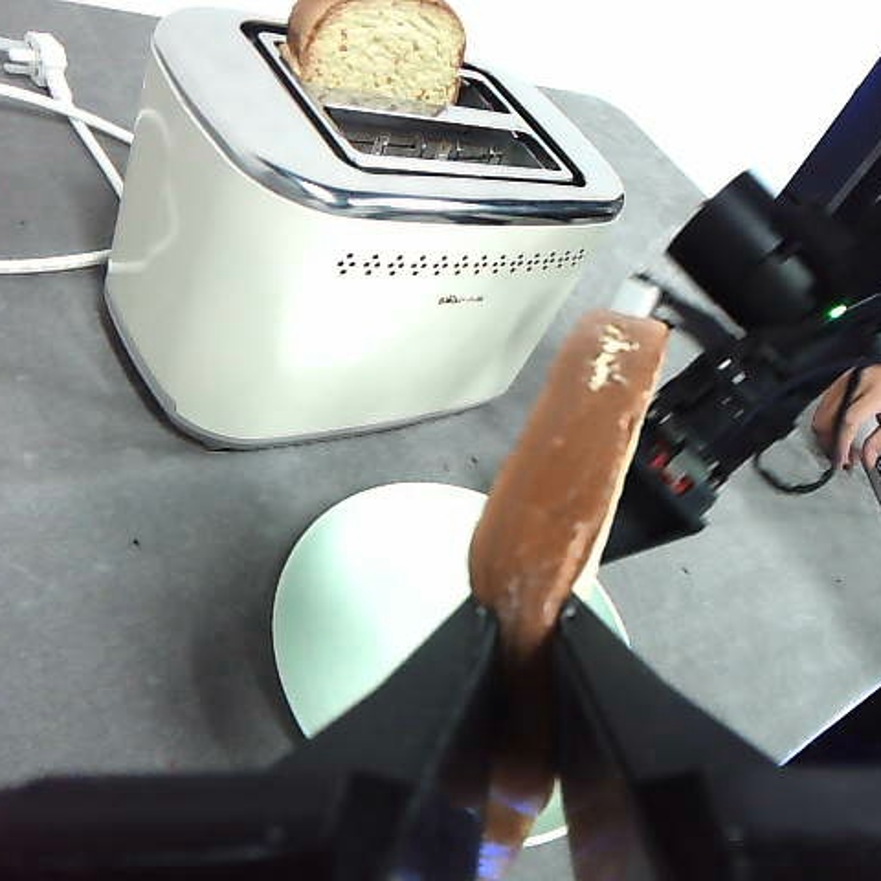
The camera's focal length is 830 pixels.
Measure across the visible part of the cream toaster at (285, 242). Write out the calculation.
Physical span ≈ 24.4 cm
Edges: (121, 205), (560, 306)
Span in the image = √((560 - 121)² + (306 - 205)²) = 450 px
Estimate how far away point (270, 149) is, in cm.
34.8
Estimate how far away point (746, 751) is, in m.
0.082
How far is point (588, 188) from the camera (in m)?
0.462
